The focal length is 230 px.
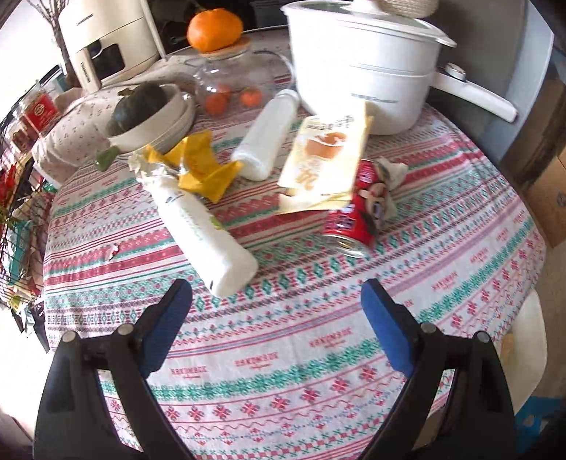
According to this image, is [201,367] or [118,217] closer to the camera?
[201,367]

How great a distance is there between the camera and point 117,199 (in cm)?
28.0

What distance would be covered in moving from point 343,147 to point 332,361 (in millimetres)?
209

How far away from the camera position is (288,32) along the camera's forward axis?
32.2 cm

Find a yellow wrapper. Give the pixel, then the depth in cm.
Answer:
(203,166), 23.8 cm

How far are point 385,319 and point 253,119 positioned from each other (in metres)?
0.336

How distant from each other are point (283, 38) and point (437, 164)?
37.4 cm

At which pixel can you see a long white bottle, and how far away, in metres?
(201, 225), 0.195 metres

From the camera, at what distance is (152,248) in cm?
23.8

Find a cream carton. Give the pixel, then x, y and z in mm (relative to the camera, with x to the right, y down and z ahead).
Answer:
[321,166], at (40, -64, 221)

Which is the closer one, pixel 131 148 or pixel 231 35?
pixel 231 35

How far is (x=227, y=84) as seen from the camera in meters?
0.287

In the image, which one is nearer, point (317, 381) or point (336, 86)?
point (317, 381)

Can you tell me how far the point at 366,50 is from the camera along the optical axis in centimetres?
16.9

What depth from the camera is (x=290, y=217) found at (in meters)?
0.245

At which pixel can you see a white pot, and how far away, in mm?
[362, 60], 182 mm

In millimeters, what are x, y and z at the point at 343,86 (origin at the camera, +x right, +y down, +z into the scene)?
(75, -172, 224)

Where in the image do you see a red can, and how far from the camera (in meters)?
[358, 214], 0.179 meters

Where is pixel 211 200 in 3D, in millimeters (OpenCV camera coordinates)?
(-79, -32, 238)

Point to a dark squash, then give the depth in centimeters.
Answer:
[146,111], 26.1 centimeters

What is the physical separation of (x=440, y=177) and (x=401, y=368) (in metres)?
0.285

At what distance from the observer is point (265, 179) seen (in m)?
0.271

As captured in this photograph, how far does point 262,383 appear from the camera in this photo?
168mm
